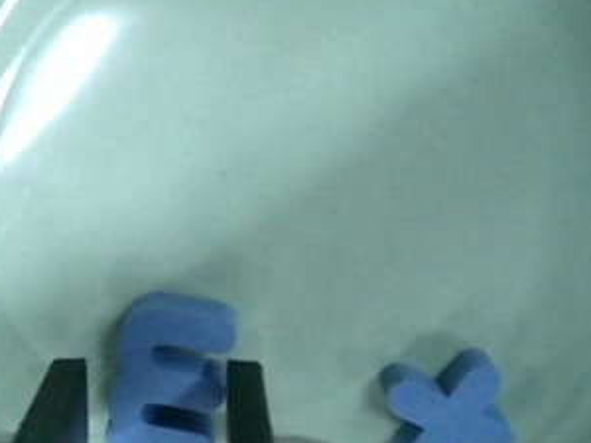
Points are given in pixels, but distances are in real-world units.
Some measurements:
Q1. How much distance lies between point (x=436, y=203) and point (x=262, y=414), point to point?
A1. 0.055 m.

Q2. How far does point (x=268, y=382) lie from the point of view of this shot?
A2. 0.170 m.

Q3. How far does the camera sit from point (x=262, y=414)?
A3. 0.142 m.

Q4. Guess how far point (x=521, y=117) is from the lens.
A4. 0.158 m.

